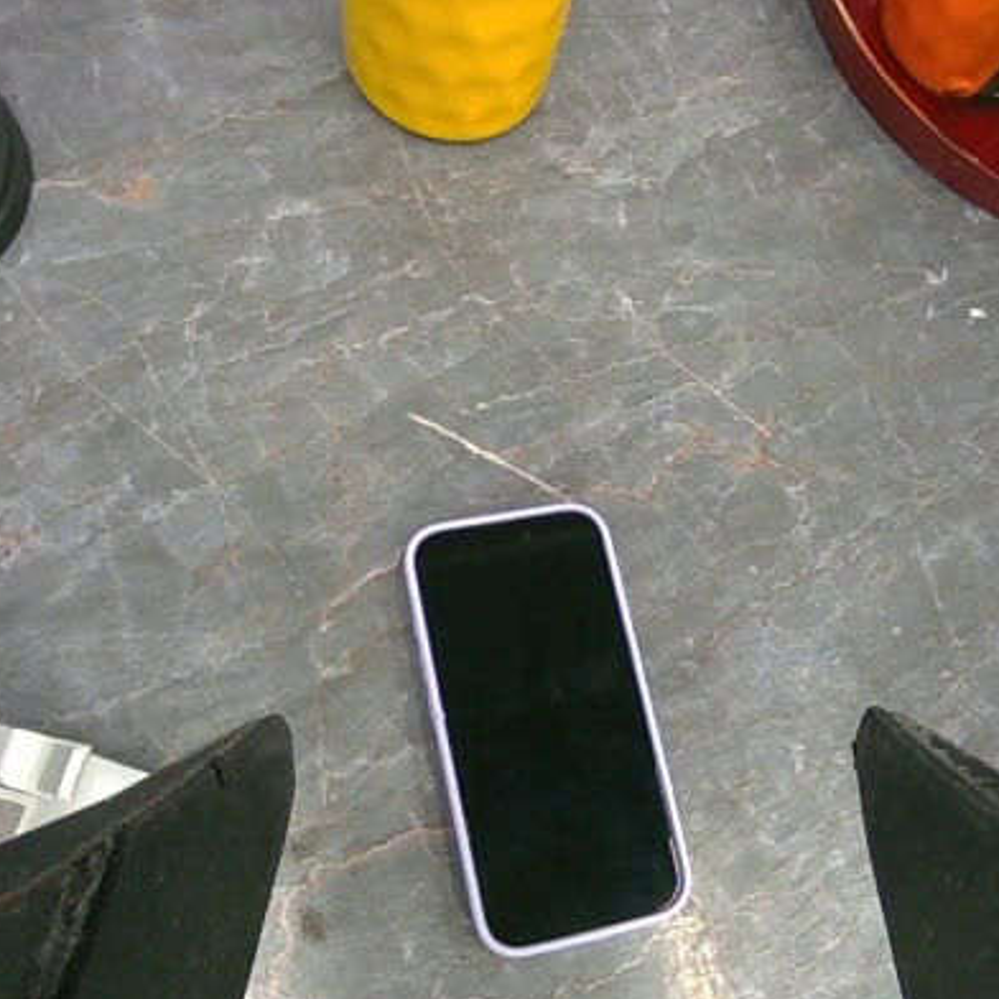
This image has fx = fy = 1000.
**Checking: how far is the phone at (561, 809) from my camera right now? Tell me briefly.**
That's 340 mm.

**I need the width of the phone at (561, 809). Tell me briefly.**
75 mm, roughly.

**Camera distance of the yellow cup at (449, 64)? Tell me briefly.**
It's about 361 mm away.

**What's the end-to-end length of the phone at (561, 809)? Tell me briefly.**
It's about 149 mm long.

